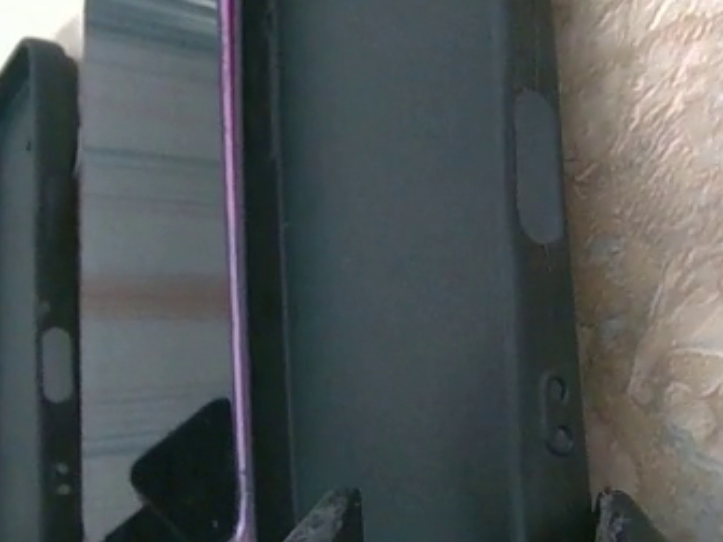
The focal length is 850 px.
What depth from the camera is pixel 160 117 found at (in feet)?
0.624

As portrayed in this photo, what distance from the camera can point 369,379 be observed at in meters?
0.131

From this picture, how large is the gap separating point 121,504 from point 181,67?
0.307ft

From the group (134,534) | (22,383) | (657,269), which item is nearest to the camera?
(657,269)

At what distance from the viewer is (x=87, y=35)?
0.228 metres

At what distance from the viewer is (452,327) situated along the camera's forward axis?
11.6cm

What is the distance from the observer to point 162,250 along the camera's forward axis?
184 mm

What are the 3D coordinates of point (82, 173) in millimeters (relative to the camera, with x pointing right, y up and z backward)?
(-70, 25, -225)

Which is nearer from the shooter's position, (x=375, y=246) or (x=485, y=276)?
(x=485, y=276)

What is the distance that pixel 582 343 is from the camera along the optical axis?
0.344 ft

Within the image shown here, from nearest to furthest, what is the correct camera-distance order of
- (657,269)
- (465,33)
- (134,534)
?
1. (657,269)
2. (465,33)
3. (134,534)

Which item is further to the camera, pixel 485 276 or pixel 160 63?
pixel 160 63

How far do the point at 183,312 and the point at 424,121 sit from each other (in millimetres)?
71

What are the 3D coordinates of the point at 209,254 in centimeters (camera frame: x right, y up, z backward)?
(-2.8, 0.3, -16.7)

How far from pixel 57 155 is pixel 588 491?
0.193 meters

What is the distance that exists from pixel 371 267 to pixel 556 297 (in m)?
0.042

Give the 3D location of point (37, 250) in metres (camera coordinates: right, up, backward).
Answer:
(-0.085, 0.006, -0.237)

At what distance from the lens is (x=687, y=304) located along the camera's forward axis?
0.094m

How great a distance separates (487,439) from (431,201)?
0.119 ft

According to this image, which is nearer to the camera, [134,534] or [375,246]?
[375,246]

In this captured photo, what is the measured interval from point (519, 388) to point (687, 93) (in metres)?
0.041

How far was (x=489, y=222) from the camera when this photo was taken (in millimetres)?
113

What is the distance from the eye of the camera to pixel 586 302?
0.345ft
